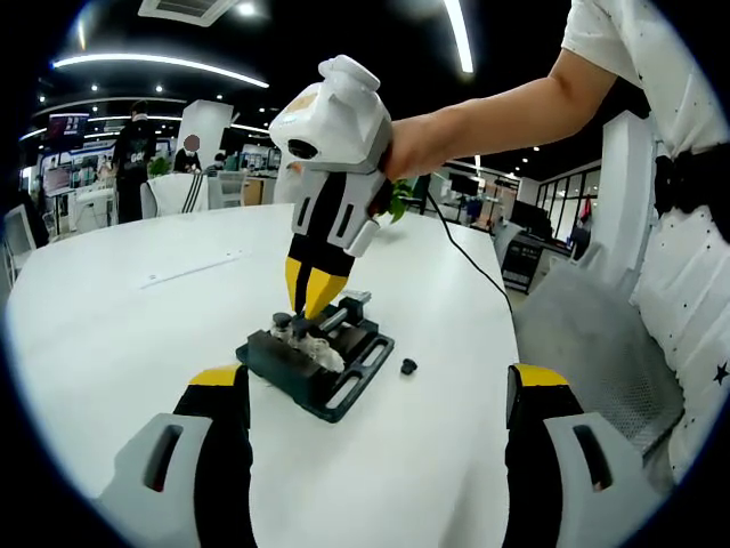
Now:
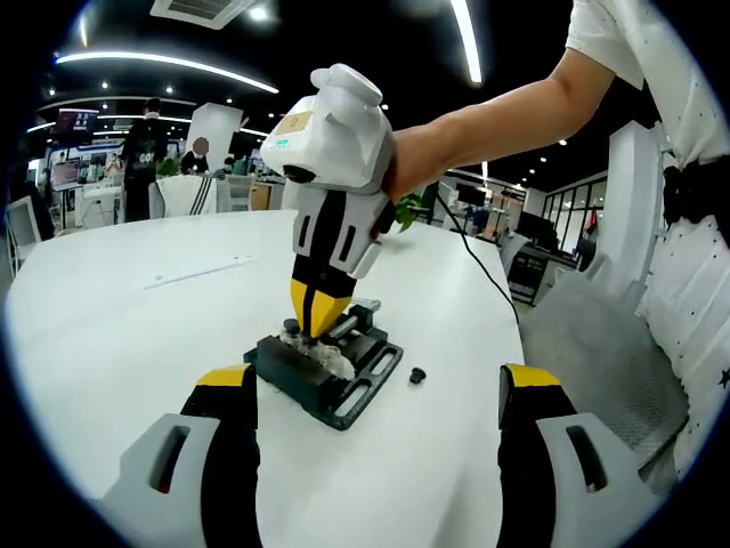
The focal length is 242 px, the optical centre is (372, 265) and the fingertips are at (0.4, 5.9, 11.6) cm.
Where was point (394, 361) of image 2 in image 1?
[385, 352]
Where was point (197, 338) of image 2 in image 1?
[191, 337]
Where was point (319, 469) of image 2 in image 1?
[313, 464]
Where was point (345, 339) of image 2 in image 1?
[335, 331]
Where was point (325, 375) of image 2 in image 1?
[315, 367]
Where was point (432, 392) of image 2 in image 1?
[424, 384]
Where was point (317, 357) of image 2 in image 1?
[306, 350]
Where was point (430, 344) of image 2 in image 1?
[423, 334]
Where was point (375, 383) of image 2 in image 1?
[366, 374]
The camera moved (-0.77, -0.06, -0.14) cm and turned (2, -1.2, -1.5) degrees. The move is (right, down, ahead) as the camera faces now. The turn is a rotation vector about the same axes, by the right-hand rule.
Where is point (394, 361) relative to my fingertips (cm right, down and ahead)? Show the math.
In image 1: (385, 352)
Lens distortion: small
Without the rotation = (385, 352) rotated by (-2, 1.2, 1.5) degrees = (388, 362)
Parallax in x = 388 - 394 = -6 px, too small to triangulate
Depth by eye: about 28.2 cm
Right of the camera: about 2.6 cm
Down from the camera: about 11.8 cm
Offset = (right, down, depth) - fingertips = (2.6, 11.8, 28.2) - (0.4, 5.9, 11.6) = (2.2, 5.9, 16.6) cm
Is that point where the fingertips would close? no
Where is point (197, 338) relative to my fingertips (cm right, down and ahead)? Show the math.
In image 1: (191, 337)
Lens distortion: too large to triangulate
Depth by eye: about 23.6 cm
Right of the camera: about -22.1 cm
Down from the camera: about 9.2 cm
Offset = (right, down, depth) - fingertips = (-22.1, 9.2, 23.6) - (0.4, 5.9, 11.6) = (-22.5, 3.3, 12.0) cm
Is that point where the fingertips would close? no
